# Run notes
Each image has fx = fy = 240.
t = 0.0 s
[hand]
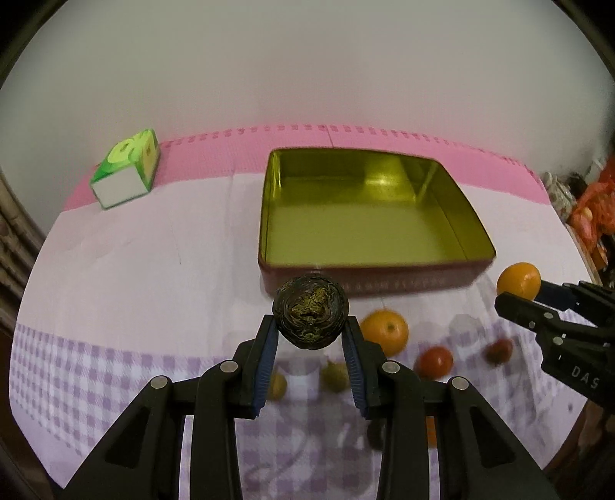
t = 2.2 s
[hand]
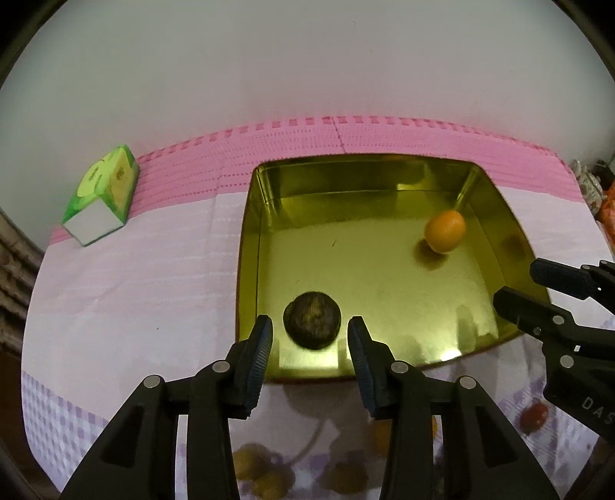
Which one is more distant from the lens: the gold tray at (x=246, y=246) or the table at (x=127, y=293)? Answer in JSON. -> {"answer": "table"}
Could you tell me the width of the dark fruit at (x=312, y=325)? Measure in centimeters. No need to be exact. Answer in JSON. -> {"answer_cm": 4}
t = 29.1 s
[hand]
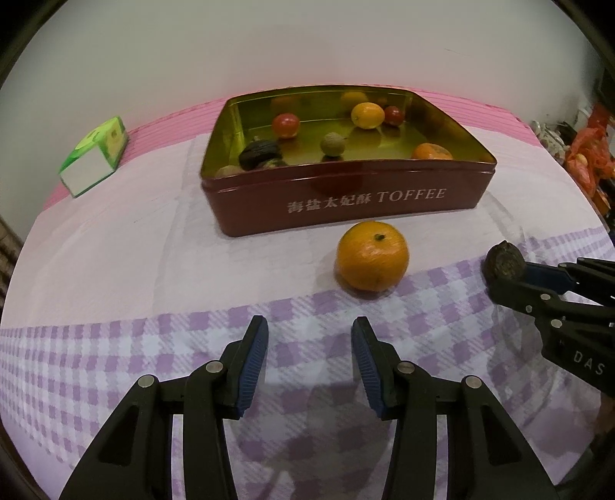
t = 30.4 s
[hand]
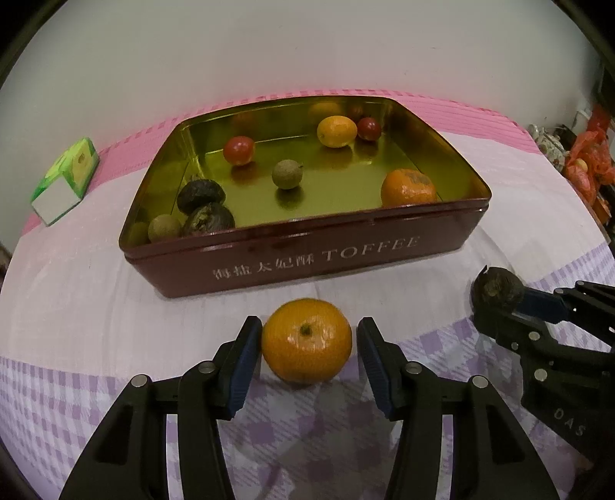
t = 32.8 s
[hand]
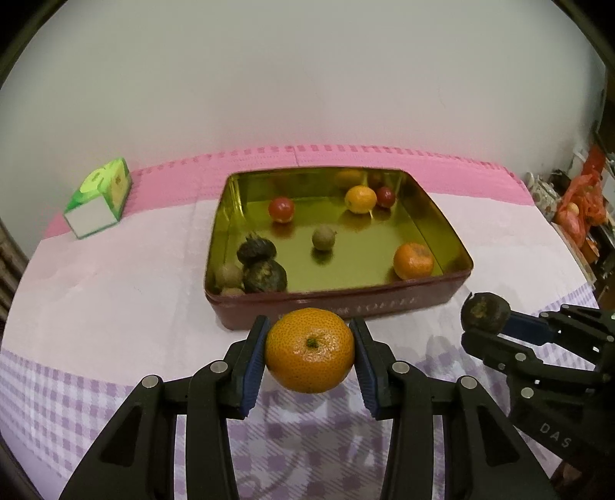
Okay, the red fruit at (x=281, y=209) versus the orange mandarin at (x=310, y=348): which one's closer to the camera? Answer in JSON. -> {"answer": "orange mandarin"}
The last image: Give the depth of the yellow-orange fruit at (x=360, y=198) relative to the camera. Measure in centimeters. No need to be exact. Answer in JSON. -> {"answer_cm": 27}
